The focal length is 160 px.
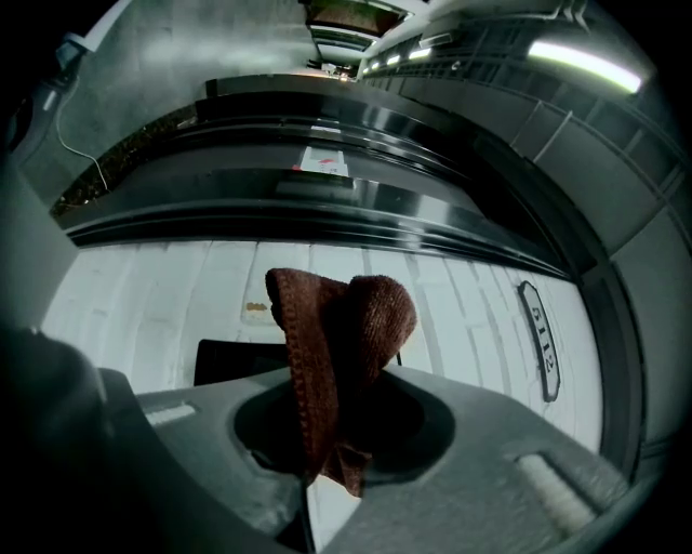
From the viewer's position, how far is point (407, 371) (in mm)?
78

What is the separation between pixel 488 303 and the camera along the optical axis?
212mm

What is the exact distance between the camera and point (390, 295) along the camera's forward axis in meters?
0.079

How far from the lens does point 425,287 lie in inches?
7.73

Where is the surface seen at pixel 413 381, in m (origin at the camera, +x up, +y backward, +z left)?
(-0.050, -0.068, -0.032)

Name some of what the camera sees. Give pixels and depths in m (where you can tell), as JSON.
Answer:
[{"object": "oval number plate", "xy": [541, 338]}, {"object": "cloth", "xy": [345, 340], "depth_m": 0.076}]

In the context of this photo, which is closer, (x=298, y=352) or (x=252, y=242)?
(x=298, y=352)

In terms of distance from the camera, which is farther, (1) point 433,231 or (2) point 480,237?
(2) point 480,237

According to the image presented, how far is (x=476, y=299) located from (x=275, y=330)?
271 mm

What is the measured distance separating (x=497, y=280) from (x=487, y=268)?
0.110 feet

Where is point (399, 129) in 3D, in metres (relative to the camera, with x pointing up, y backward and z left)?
(1.700, -1.463, -0.605)

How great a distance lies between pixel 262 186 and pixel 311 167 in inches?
24.87

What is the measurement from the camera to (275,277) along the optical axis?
0.254 ft

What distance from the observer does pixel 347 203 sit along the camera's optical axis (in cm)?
17.9

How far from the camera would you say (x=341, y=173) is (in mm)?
673

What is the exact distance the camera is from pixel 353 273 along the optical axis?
0.182m

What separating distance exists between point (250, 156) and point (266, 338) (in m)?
0.923

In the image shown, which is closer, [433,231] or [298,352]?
[298,352]
